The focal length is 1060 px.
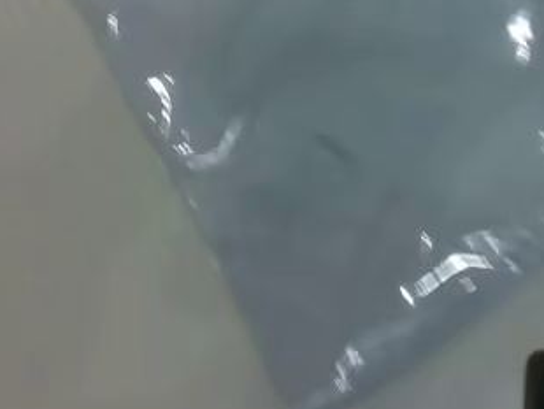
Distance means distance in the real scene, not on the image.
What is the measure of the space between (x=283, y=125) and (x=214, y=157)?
3.0cm

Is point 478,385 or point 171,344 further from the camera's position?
point 171,344

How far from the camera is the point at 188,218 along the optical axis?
0.402 meters

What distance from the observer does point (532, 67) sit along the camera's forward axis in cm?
33.8

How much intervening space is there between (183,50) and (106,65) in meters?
0.037

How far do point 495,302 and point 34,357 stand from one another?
0.626 feet

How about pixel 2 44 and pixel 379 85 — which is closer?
pixel 379 85

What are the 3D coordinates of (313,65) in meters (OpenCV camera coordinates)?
(0.014, -0.050, 0.379)

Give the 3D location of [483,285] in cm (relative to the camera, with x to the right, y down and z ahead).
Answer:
(6.8, 2.6, 34.0)

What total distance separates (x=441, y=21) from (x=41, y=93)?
0.574ft

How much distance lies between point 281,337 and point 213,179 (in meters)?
0.064

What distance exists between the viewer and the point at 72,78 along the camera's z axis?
17.19 inches

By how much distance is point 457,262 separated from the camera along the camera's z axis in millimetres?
346

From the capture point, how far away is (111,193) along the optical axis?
42.2cm

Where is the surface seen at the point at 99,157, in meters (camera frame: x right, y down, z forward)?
(-0.067, -0.019, 0.426)

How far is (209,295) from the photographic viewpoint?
1.292 ft

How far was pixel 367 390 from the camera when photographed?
358mm

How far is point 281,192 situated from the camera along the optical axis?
0.381m

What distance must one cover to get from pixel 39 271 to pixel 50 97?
0.229ft

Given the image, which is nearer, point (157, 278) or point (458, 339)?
point (458, 339)

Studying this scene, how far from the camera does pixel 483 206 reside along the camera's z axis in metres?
0.343
